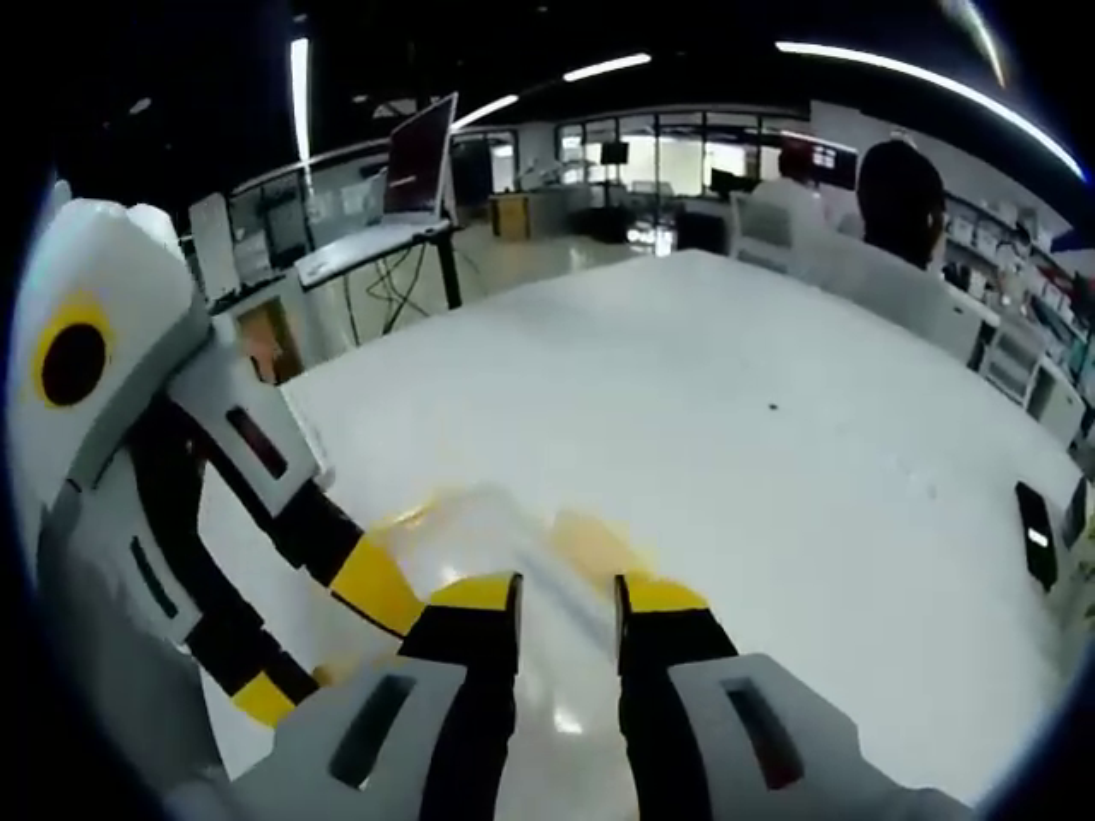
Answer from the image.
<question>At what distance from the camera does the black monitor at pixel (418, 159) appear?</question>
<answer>52.0 centimeters</answer>
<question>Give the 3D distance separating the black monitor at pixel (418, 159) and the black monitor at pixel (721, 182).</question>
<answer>463.5 centimeters</answer>
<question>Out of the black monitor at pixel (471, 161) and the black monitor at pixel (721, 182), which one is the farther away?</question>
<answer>The black monitor at pixel (471, 161)</answer>
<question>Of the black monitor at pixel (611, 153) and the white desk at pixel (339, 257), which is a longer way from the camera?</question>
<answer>The black monitor</answer>
